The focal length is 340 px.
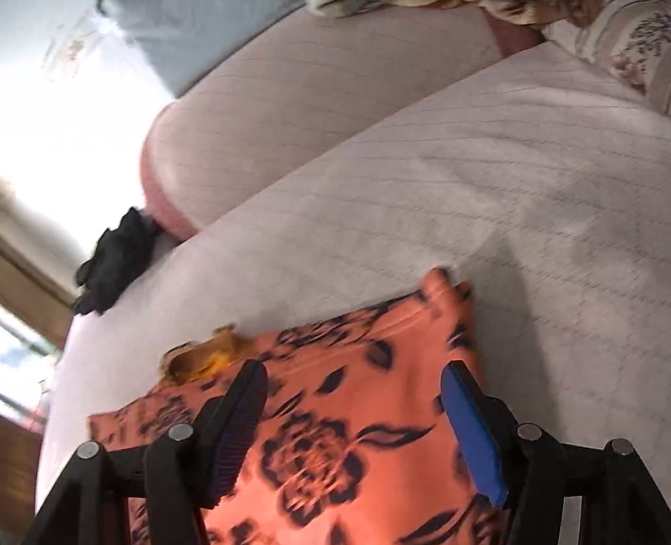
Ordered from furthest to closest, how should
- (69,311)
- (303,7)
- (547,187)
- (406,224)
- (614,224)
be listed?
(69,311), (303,7), (406,224), (547,187), (614,224)

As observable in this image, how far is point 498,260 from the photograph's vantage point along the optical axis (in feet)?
0.760

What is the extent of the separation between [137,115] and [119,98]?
7.8cm

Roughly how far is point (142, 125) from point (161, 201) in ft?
1.143

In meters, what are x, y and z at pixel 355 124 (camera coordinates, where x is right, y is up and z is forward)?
(0.031, 0.232, 0.498)

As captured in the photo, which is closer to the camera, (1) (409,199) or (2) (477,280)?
(2) (477,280)

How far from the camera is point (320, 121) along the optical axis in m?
0.499

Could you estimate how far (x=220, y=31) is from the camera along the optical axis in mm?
501

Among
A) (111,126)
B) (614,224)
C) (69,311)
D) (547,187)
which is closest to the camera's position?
(614,224)

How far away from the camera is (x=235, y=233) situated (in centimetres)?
50.6

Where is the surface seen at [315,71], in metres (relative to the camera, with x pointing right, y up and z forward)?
(-0.033, 0.307, 0.457)

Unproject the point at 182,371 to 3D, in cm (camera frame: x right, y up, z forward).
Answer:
(-17.1, -11.0, 34.3)

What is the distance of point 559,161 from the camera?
0.242 metres

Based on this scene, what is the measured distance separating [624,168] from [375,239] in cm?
24.2

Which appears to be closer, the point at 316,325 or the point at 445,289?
the point at 445,289

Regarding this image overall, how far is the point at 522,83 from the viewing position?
332mm

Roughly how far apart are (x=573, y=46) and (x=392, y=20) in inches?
10.35

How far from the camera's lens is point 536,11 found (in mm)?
304

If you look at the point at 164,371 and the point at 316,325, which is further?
the point at 164,371

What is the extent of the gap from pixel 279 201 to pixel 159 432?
1.127 feet

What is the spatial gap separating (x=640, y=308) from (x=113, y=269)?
0.803m

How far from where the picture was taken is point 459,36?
0.394 metres

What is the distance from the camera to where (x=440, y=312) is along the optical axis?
0.671 ft
